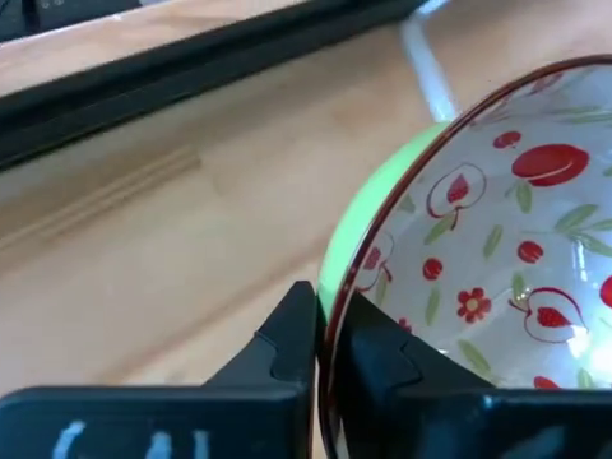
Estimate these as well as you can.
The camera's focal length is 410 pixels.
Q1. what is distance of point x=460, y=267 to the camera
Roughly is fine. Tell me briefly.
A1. Point x=460, y=267 has a depth from the camera of 13 cm.

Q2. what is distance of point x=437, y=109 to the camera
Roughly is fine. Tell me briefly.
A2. Point x=437, y=109 has a depth from the camera of 25 cm.

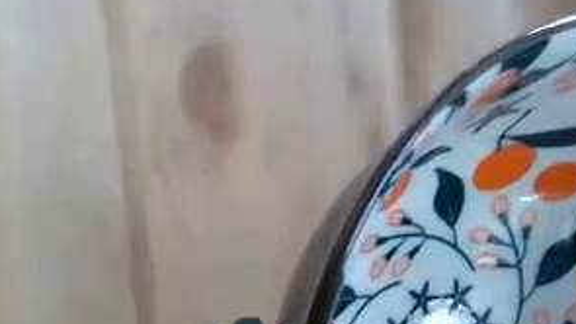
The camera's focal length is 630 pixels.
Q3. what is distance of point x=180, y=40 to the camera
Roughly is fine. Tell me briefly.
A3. Point x=180, y=40 has a depth from the camera of 21 cm.

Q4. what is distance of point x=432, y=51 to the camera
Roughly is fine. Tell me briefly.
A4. Point x=432, y=51 has a depth from the camera of 23 cm.

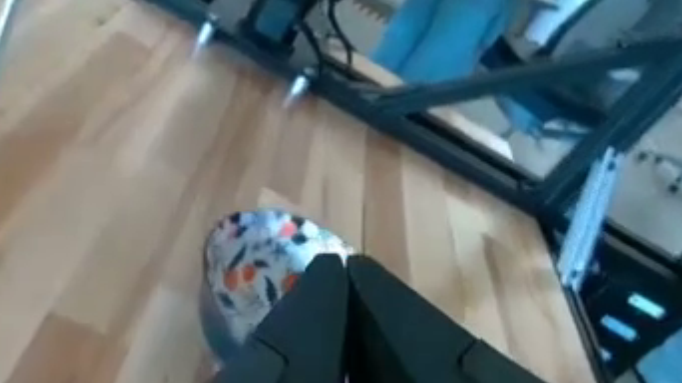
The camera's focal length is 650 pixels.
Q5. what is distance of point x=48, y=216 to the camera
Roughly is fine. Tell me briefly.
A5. Point x=48, y=216 has a depth from the camera of 35 cm.

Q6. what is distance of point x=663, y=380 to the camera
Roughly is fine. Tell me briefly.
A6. Point x=663, y=380 has a depth from the camera of 191 cm.

